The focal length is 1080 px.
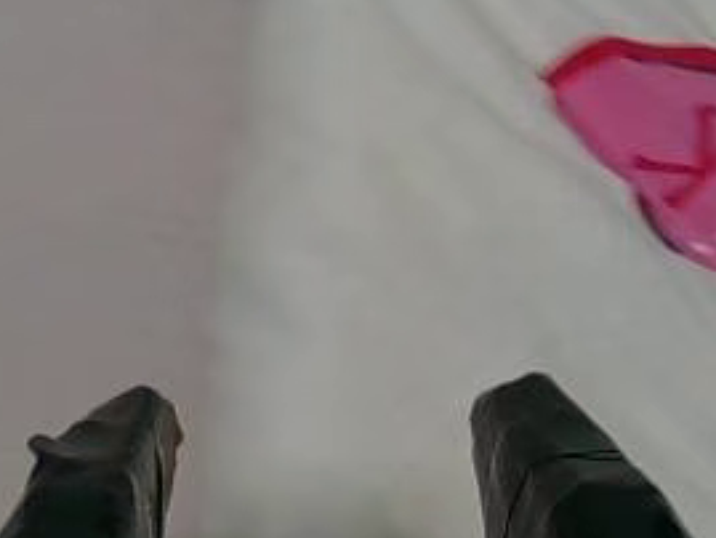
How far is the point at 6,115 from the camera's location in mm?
350

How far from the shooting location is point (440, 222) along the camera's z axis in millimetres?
283

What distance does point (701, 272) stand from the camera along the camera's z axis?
287mm

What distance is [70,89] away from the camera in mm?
357

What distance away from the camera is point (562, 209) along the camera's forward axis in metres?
0.291

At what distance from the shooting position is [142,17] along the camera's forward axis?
372mm

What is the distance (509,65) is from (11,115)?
162mm

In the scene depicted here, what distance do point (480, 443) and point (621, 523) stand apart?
33 mm

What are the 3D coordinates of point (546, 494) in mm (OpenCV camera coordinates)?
(14, 18, 87)

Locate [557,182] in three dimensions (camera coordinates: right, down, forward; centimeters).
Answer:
(5.1, -2.3, 29.5)

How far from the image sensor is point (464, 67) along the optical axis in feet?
1.013

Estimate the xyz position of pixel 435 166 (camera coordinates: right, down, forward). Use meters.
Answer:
(0.019, -0.027, 0.292)

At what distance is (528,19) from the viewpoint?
0.320 metres

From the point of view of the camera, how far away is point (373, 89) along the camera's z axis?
0.301 meters
